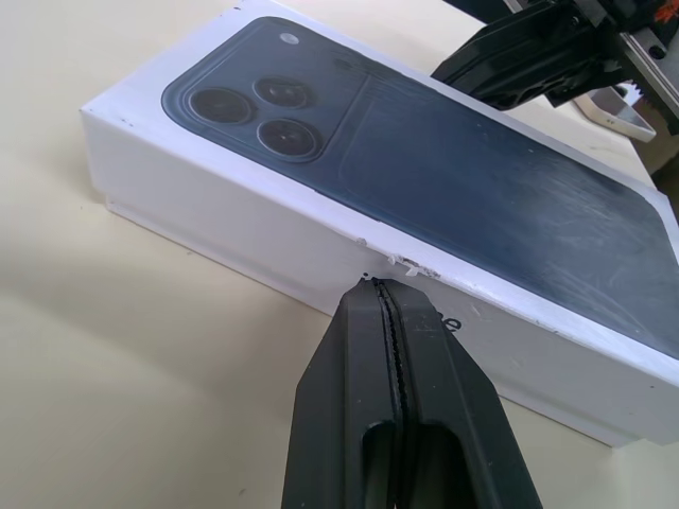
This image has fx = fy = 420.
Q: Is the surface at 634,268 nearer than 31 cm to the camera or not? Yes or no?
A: Yes
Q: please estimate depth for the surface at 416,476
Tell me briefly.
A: 6.1 cm, roughly.
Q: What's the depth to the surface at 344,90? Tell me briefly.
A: Around 13.7 cm.
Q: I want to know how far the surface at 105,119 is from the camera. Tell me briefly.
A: Maybe 9.6 cm.
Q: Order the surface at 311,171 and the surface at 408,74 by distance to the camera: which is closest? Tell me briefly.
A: The surface at 311,171 is closer to the camera.
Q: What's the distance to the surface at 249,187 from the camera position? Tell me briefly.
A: It's about 9.4 cm away.
